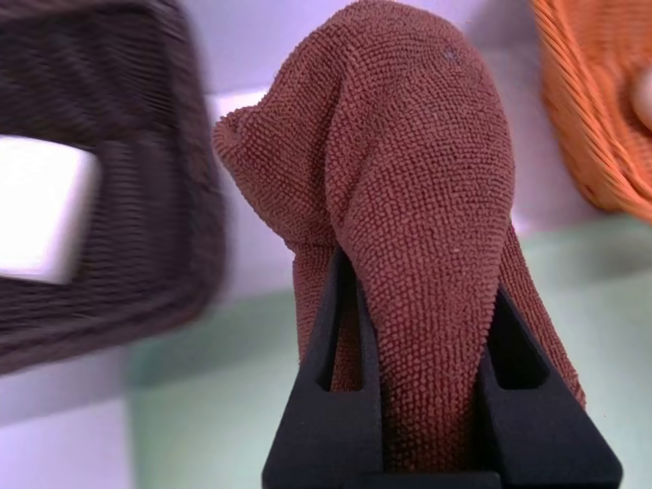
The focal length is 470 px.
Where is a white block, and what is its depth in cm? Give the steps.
Position in the image: (19, 206)
Edge pixels: (10, 278), (34, 139)
Size in pixels = √((34 - 10)² + (278 - 139)²) = 141 px
True size ≈ 8.9 cm
Distance = focal length × true size / size in pixels = 470 × 8.9 / 141 = 29.7 cm
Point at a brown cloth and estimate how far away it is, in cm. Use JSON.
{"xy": [402, 188], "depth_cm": 8.8}
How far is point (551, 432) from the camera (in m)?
0.071
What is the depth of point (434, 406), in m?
0.081
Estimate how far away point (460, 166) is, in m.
0.089
